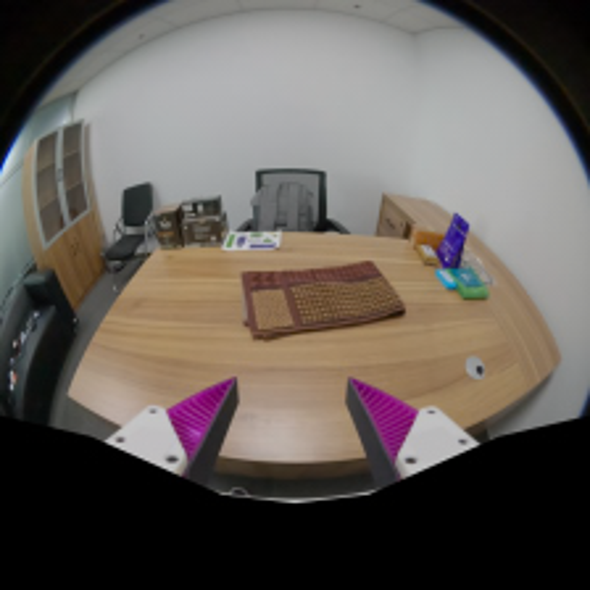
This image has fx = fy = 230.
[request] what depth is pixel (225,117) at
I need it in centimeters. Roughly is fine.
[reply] Approximately 132 centimeters.
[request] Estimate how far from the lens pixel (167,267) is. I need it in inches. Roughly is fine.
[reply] 25 inches.
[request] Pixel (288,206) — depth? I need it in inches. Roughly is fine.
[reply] The camera is 45 inches from pixel (288,206).
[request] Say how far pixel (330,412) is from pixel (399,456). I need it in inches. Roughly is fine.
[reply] It's about 12 inches.
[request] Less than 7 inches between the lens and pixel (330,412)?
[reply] no
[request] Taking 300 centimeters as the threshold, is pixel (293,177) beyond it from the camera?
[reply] no
